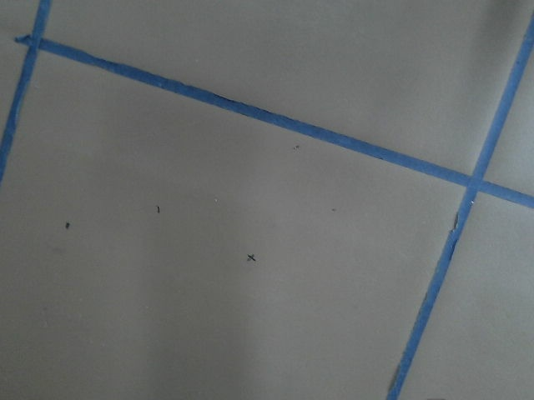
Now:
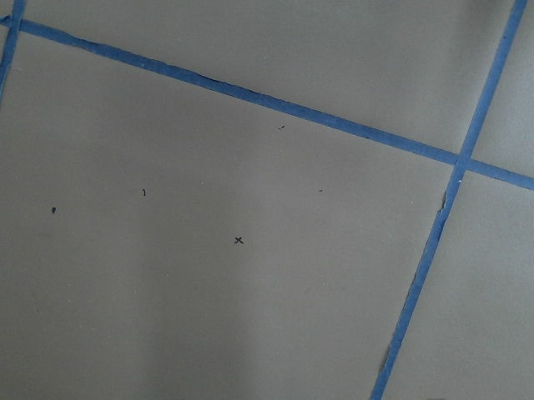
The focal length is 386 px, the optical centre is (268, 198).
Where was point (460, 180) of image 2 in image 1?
[473, 201]
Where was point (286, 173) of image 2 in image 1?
[300, 192]
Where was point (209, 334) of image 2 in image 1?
[221, 351]
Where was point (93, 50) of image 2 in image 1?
[112, 69]
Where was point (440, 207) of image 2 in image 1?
[452, 228]
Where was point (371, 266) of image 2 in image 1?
[383, 285]
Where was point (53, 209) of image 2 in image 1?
[67, 225]
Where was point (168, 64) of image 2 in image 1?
[185, 84]
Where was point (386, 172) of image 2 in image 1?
[399, 193]
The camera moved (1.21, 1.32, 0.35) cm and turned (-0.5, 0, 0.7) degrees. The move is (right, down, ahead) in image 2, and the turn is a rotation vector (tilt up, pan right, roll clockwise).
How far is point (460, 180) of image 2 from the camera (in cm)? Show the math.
Match in image 1: (473, 201)
Lens distortion: small
With the camera's turn undone = (473, 201) rotated by (0.5, 0, -0.7) degrees = (473, 195)
Shift in y = 195 - 180 = 15 px
Pixels from centre = 195 - 198 = -3 px
Depth = (focal length · move down - pixels from centre · move ahead) / shift = (386 · 1.32 - (-3) · 0.35) / 15 = (509.52 - (-1.05)) / 15 = 510.57 / 15 = 34.0 cm
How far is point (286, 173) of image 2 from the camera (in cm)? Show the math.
Match in image 1: (300, 192)
Lens distortion: small
With the camera's turn undone = (300, 192) rotated by (0.5, 0, -0.7) degrees = (300, 188)
Shift in y = 188 - 173 = 15 px
Pixels from centre = 188 - 198 = -10 px
Depth = (focal length · move down - pixels from centre · move ahead) / shift = (386 · 1.32 - (-10) · 0.35) / 15 = (509.52 - (-3.5)) / 15 = 513.02 / 15 = 34.2 cm
